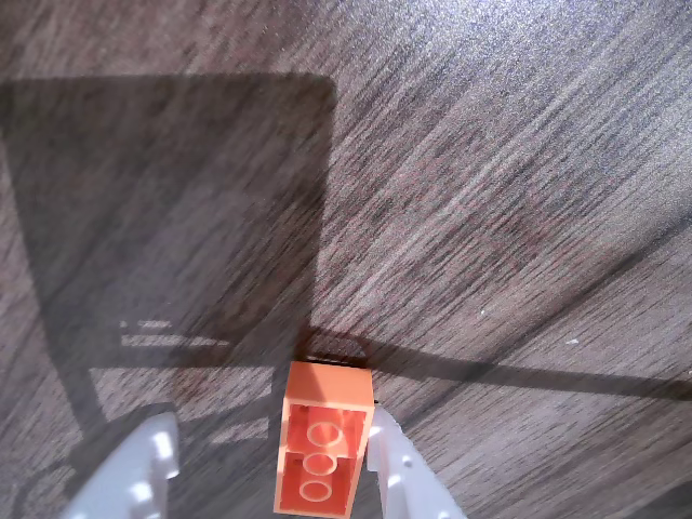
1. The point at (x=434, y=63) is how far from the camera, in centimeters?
6.0cm.
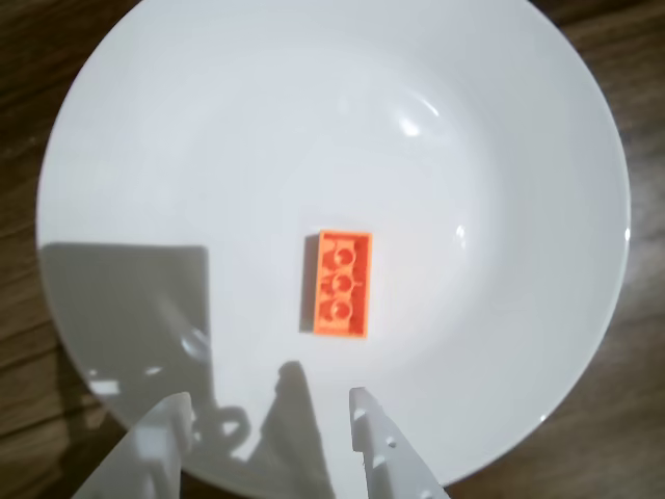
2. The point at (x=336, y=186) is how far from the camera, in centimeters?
13.2cm.
